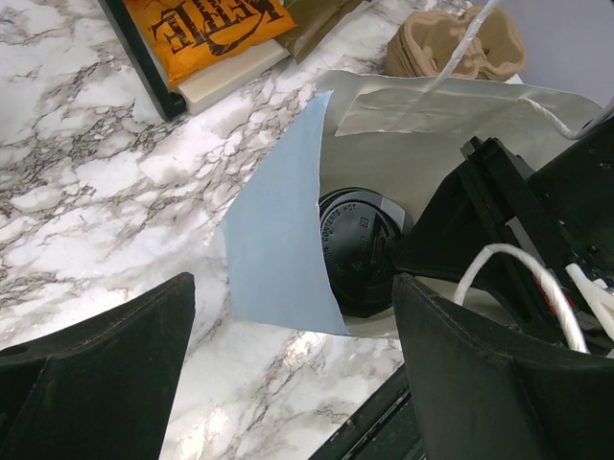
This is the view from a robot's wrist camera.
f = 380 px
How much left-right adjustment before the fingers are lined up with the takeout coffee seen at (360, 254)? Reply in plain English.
Best guess: 1.6 inches to the right.

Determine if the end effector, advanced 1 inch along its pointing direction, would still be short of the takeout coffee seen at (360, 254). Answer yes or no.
yes

